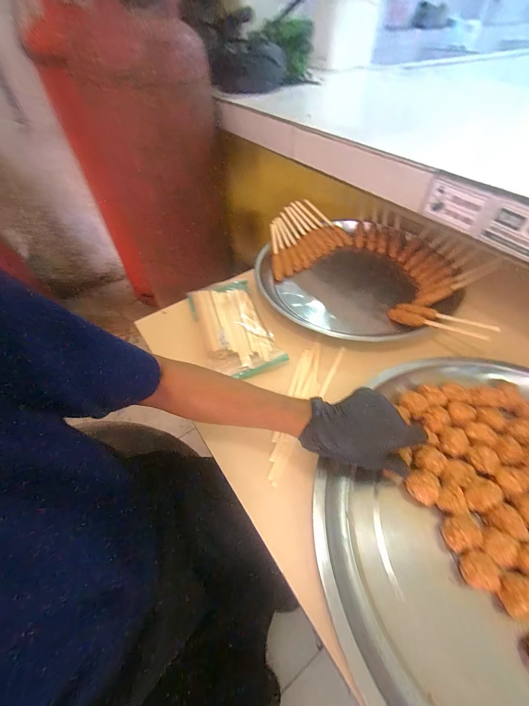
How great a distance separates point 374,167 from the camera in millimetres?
779

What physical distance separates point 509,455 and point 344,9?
1.56 m

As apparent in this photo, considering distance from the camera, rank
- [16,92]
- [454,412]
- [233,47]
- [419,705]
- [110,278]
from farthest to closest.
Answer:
[110,278] → [16,92] → [233,47] → [454,412] → [419,705]

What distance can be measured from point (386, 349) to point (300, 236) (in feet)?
1.31

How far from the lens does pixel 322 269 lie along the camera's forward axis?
706 millimetres

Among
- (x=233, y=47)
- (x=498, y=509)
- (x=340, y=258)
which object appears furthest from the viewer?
(x=233, y=47)

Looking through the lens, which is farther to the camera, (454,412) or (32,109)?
(32,109)

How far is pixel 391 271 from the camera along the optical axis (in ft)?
2.26

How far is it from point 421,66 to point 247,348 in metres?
1.74

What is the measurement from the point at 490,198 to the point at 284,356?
408 millimetres

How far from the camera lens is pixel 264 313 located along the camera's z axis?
61.9cm

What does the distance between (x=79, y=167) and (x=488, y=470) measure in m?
1.77

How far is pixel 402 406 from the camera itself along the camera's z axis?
0.44 meters

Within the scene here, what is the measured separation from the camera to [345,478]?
1.276 feet

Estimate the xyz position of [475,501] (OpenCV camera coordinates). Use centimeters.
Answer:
(25.5, 17.9, 34.8)

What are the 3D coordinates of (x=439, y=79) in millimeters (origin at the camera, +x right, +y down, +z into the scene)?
(831, -1299, 1366)

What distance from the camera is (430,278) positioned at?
62.5cm

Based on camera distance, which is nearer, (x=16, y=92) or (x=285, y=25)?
(x=285, y=25)

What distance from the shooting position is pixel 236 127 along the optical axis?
0.92m

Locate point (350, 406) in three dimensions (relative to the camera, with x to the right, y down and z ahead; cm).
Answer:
(10.5, 6.5, 35.1)

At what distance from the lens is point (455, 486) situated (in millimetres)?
358

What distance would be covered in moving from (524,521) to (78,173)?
71.78 inches

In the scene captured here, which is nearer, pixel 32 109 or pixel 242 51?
pixel 242 51
